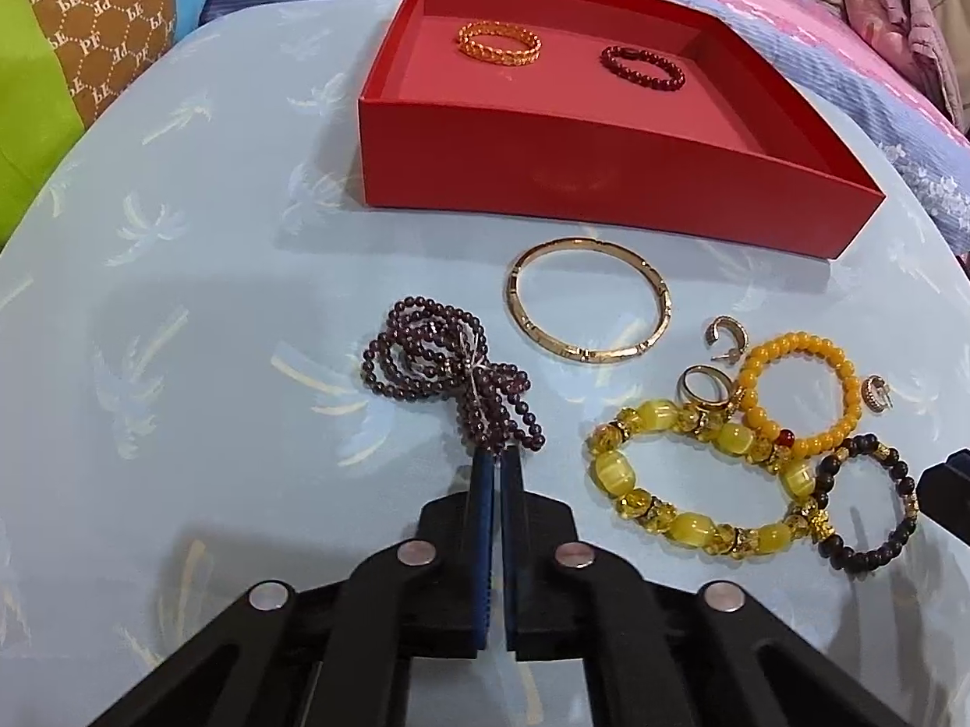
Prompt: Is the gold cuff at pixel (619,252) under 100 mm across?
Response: yep

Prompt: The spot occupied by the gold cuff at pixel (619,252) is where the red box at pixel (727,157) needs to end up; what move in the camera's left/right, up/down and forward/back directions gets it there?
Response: left by 40 mm, down by 35 mm, forward by 25 mm

